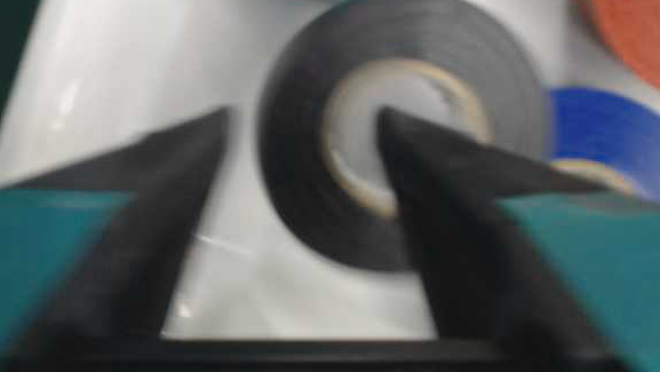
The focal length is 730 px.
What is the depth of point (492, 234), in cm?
9.1
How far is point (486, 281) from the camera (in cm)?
9.5
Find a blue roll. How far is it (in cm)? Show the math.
Position in the image: (607, 131)
Edge pixels: (599, 164), (624, 98)
Span in the image = sqrt((624 - 599)^2 + (164 - 98)^2) = 71 px
Physical span: about 1.8 cm
Depth = focal length * physical span / span in the image = 730 * 1.8 / 71 = 18.5 cm
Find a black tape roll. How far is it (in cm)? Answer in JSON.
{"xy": [439, 31], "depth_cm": 15.1}
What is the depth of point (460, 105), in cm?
14.9
